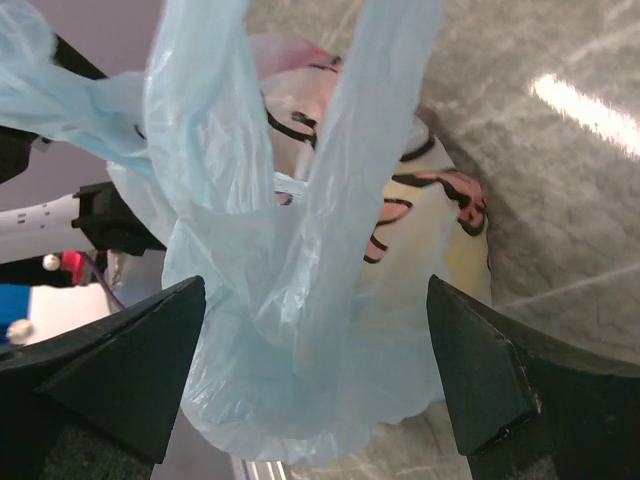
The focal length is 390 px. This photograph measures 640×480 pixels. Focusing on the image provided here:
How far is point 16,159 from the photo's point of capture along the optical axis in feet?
1.242

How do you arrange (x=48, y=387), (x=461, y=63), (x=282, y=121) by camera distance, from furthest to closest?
(x=461, y=63), (x=282, y=121), (x=48, y=387)

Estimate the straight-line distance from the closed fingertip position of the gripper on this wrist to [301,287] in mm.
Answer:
5

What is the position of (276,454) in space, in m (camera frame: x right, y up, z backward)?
(-0.024, -0.102, -0.184)

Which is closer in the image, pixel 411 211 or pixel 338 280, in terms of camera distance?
pixel 338 280

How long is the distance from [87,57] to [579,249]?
745mm

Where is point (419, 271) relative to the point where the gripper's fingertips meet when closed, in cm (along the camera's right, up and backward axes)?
(4.8, 0.3, -3.2)

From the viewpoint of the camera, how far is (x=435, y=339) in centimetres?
13.6

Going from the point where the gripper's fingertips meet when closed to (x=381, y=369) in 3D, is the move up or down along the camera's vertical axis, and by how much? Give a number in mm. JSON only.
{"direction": "down", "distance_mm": 42}

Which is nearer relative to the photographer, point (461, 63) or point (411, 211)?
point (411, 211)

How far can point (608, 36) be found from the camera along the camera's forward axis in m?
0.187

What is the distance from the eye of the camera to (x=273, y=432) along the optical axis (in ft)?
0.568

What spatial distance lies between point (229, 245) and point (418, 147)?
0.124 metres

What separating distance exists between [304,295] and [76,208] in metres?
0.464

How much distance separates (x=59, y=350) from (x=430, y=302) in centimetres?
11.3

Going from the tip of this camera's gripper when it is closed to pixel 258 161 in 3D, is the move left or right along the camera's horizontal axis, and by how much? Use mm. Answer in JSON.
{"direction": "left", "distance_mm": 25}

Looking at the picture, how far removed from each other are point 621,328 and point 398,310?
0.097 metres

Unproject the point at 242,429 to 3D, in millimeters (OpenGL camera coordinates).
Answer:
(-38, -85, -173)

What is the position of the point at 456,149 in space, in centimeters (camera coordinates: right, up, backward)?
(8.1, 5.6, -24.8)

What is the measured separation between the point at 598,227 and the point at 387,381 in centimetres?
12.1

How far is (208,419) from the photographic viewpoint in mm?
172

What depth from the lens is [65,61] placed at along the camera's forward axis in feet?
0.929

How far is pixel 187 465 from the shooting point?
517mm

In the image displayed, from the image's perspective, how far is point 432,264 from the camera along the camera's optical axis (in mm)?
183

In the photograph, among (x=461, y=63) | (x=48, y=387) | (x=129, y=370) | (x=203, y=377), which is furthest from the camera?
(x=461, y=63)

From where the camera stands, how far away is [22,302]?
2487 millimetres
